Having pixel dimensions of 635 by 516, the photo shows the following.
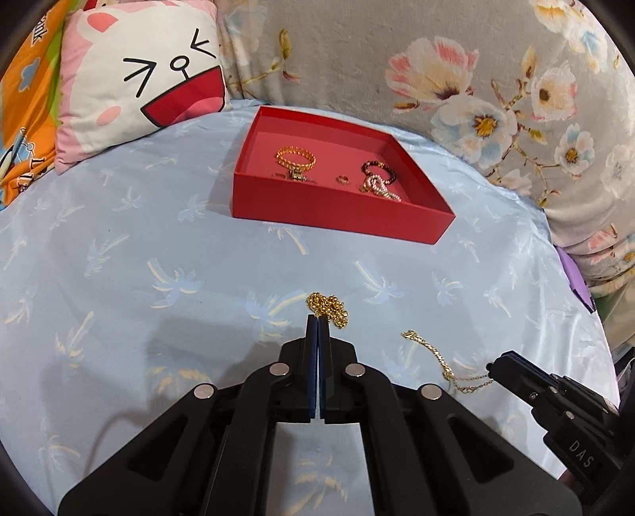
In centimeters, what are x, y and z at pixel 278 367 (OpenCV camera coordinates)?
(-1.4, 3.8, 7.8)

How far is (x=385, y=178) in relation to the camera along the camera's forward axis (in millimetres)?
365

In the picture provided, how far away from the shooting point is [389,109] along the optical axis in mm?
453

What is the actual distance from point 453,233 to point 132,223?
0.397 metres

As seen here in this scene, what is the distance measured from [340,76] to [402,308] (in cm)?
47.3

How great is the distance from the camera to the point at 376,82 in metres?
0.407

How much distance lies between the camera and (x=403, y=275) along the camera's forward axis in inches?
9.00

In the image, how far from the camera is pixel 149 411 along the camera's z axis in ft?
0.310

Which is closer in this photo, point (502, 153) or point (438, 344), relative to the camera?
point (438, 344)

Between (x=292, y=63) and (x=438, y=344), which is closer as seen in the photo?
(x=438, y=344)

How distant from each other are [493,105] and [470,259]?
39.5cm

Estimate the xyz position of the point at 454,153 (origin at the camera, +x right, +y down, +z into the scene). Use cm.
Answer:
(34.2, -26.0, 50.1)

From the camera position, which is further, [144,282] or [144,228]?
[144,228]

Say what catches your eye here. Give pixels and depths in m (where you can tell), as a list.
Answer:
- dark bead bracelet [379,171]
- red tray [337,210]: 0.228 m
- bunched-up gold bead chain [328,309]
- cat-face pillow [151,79]: 0.238 m
- gold bangle [296,158]
- blue bedsheet [119,278]: 0.142 m

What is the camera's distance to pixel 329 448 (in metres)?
0.111

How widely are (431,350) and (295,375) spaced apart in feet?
0.478

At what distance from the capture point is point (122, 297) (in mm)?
134

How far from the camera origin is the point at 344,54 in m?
0.363
